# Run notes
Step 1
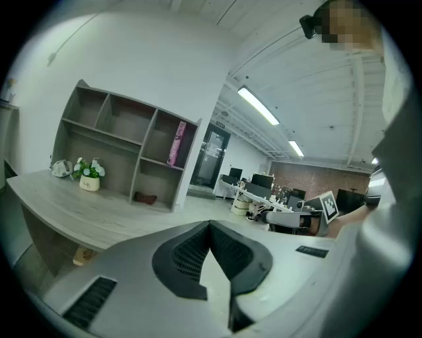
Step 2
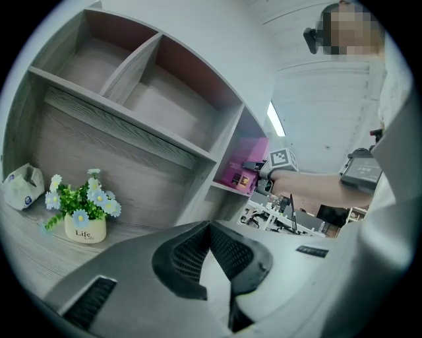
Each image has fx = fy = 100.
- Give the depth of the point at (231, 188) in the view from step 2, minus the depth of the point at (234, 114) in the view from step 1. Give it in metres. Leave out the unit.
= -2.46
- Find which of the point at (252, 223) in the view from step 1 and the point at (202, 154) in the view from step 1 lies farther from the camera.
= point at (202, 154) in the view from step 1
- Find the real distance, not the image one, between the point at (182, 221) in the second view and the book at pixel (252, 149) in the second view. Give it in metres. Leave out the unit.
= 0.40
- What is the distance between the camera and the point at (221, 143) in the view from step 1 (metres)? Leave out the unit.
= 3.97
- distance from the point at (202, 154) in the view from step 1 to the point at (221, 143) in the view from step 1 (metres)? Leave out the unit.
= 0.89
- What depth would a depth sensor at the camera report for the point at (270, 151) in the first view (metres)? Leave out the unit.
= 4.48
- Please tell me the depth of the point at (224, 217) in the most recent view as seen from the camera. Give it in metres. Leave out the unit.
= 0.50
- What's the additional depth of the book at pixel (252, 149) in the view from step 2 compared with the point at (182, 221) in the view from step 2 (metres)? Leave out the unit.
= 0.11
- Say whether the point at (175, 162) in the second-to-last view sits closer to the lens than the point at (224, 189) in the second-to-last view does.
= yes
